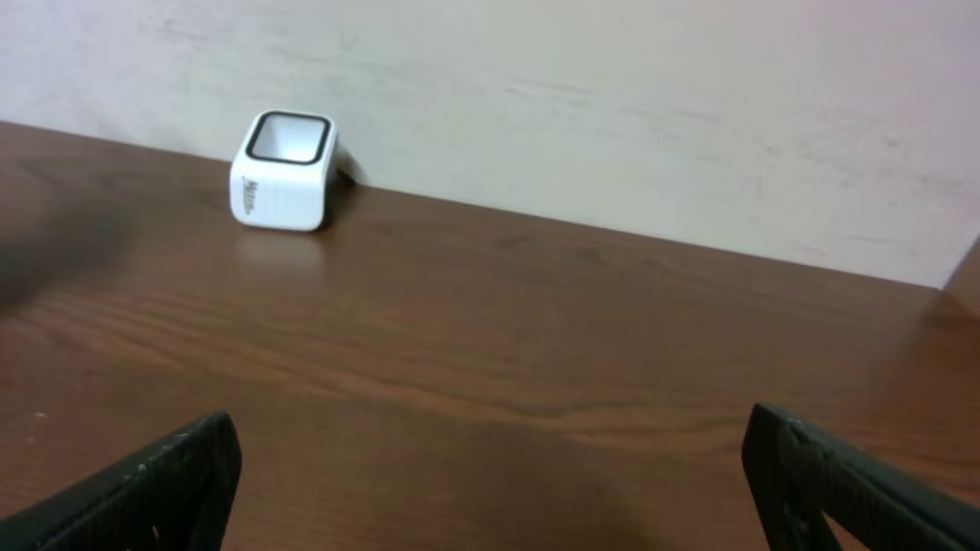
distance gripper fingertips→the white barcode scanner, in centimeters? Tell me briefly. The white barcode scanner sits 42.9 cm from the gripper's fingertips.
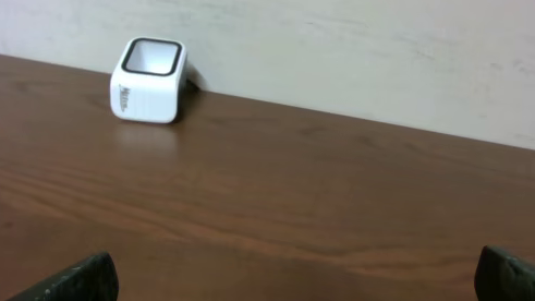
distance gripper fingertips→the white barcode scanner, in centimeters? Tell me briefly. The white barcode scanner sits 42.9 cm from the gripper's fingertips.
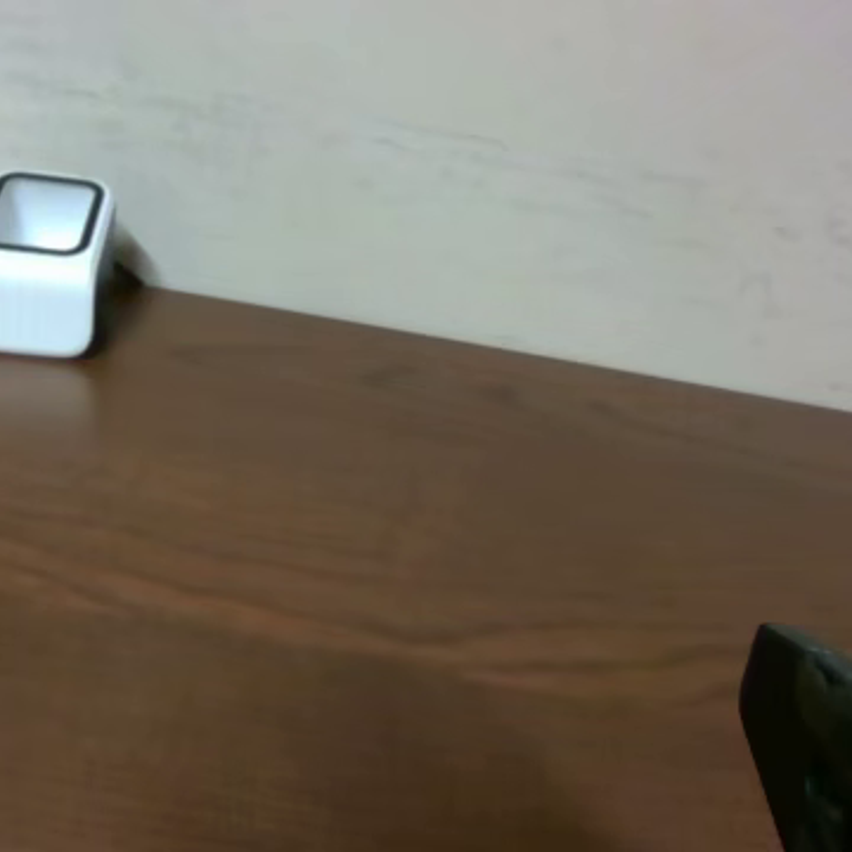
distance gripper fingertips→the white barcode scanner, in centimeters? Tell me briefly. The white barcode scanner sits 42.8 cm from the gripper's fingertips.
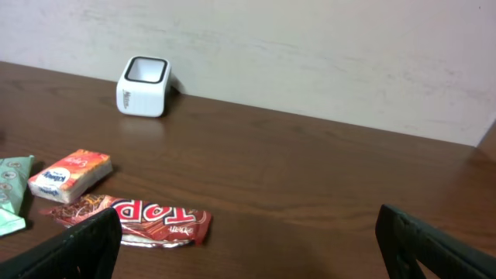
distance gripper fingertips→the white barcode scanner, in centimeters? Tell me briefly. The white barcode scanner sits 42.9 cm from the gripper's fingertips.
